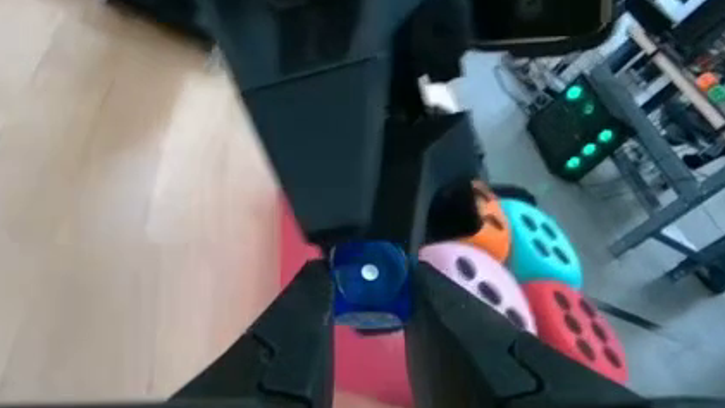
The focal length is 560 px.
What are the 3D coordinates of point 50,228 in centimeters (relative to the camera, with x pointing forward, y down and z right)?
(28.8, 1.3, -16.8)

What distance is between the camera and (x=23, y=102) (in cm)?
32.8

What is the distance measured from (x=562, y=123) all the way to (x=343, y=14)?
3.628 m

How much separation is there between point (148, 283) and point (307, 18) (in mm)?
222

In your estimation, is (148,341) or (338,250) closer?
(338,250)

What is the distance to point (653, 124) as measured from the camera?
3.282 meters

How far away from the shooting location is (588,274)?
2.853 meters

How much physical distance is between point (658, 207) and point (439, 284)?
374.2 centimetres

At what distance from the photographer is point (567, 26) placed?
18.9 cm

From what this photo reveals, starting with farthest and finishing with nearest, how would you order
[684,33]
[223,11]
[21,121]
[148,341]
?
[684,33] → [21,121] → [148,341] → [223,11]

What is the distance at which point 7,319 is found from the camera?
24.6 cm

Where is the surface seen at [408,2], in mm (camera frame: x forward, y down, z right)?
(141, -51, 11)

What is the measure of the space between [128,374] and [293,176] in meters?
0.209

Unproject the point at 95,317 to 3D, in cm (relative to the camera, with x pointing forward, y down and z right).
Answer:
(27.4, 5.7, -13.5)

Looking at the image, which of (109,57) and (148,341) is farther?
(109,57)

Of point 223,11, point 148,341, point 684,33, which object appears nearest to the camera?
point 223,11

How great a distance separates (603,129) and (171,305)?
3.380 m

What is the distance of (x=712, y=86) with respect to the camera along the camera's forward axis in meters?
3.334

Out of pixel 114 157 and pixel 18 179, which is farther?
pixel 114 157

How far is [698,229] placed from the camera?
11.805 feet

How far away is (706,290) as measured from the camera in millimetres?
3728

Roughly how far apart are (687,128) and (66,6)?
3.768 meters

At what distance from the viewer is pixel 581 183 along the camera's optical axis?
11.863 ft
